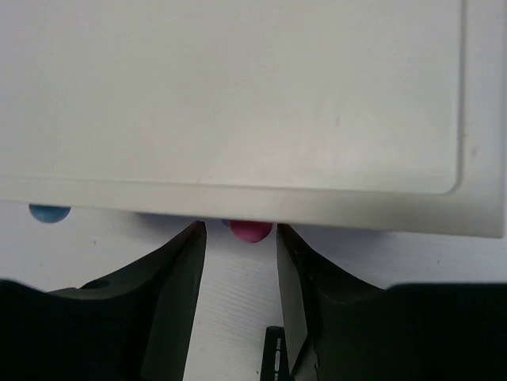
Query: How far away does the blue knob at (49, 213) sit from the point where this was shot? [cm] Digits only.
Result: 16.5
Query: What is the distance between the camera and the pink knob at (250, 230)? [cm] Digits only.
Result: 12.7
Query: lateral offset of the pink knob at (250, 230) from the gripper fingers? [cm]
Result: right 0.5
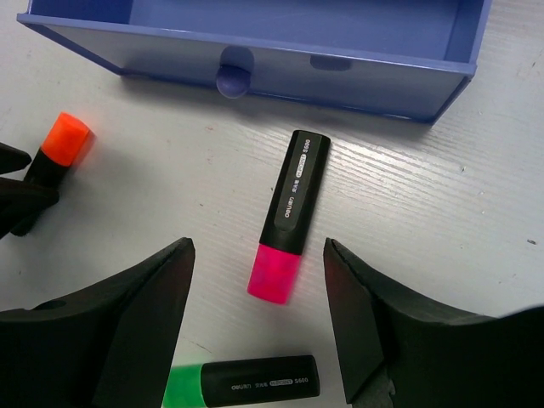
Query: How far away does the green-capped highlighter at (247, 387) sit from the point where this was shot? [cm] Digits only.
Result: 20.3
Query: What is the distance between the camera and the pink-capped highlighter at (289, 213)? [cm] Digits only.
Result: 19.7
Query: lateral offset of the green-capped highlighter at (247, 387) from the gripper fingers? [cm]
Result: left 0.8
